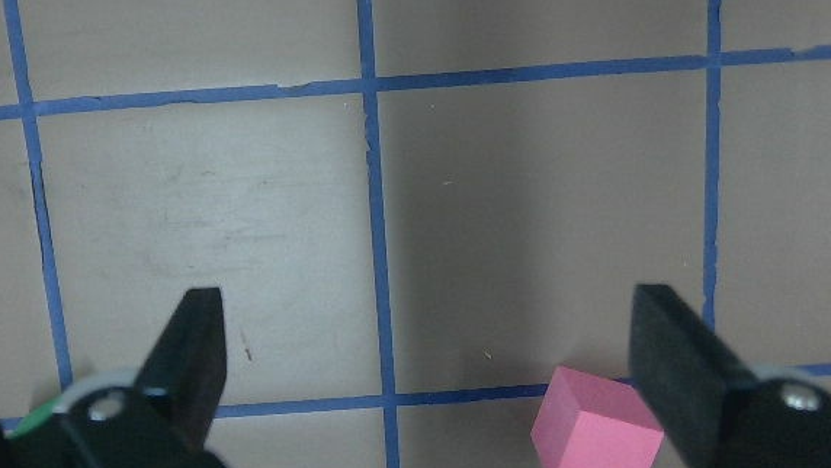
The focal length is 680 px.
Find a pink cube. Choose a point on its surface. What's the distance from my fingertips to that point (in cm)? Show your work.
Where the fingertips would meet: pixel (426, 300), depth ≈ 15.9 cm
Pink cube: pixel (597, 429), depth ≈ 44.6 cm
Forward = object depth - fingertip depth = 44.6 - 15.9 = 28.7 cm
Right of the fingertips ≈ 13.3 cm
Down from the fingertips ≈ 15.4 cm
Straight-line distance = sqrt(forward^2 + right^2 + down^2) = sqrt(28.7^2 + 13.3^2 + 15.4^2) = 35.2 cm
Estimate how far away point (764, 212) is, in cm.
48.7
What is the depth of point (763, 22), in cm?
46.6
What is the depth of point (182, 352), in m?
0.116
